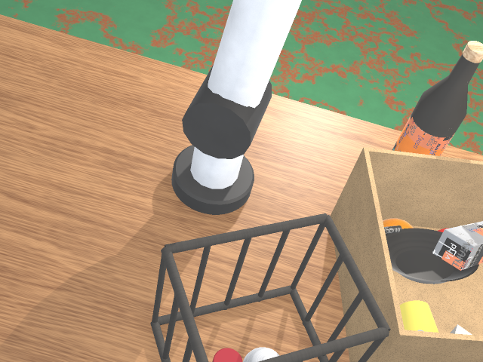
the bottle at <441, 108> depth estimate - 95 centimeters
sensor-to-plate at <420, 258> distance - 90 centimeters
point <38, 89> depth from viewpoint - 110 centimeters
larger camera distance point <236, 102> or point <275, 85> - point <275, 85>
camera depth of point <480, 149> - 224 centimeters
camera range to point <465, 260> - 77 centimeters
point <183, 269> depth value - 91 centimeters
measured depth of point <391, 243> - 92 centimeters
